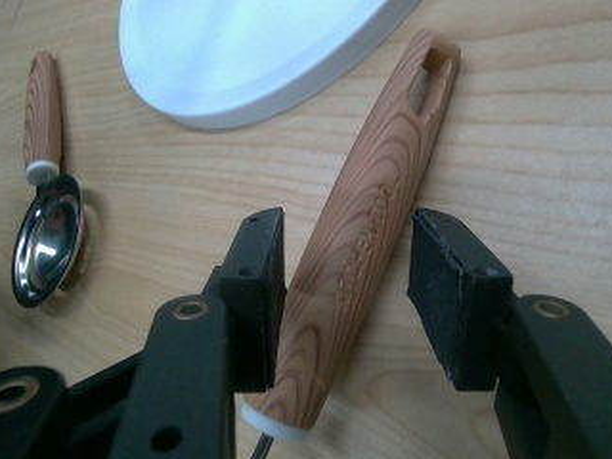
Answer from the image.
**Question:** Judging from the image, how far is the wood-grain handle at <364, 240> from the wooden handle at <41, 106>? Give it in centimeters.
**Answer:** From the wood-grain handle at <364, 240> to the wooden handle at <41, 106> it is 25.8 cm.

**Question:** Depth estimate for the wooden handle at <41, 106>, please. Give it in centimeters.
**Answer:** The camera is separated from the wooden handle at <41, 106> by 27.3 cm.

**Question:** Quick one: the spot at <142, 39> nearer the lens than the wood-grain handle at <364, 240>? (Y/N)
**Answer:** N

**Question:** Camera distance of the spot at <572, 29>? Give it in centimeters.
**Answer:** The spot at <572, 29> appears at a camera distance of 11.1 cm.

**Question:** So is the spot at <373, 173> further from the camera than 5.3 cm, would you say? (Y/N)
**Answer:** Y

